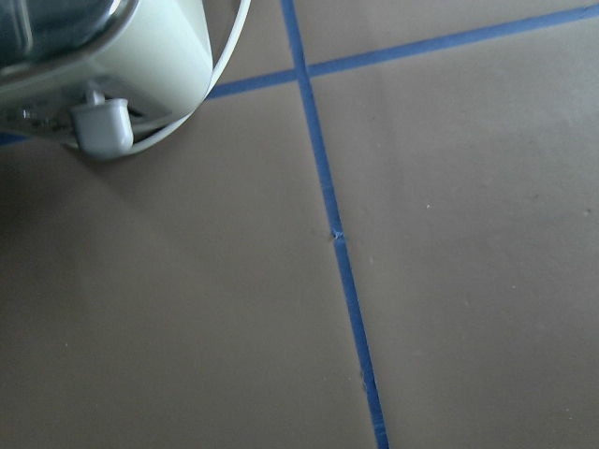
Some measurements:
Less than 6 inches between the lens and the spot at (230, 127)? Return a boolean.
false
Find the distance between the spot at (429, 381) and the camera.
Estimated at 14 inches.
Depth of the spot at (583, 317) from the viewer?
14 inches from the camera.
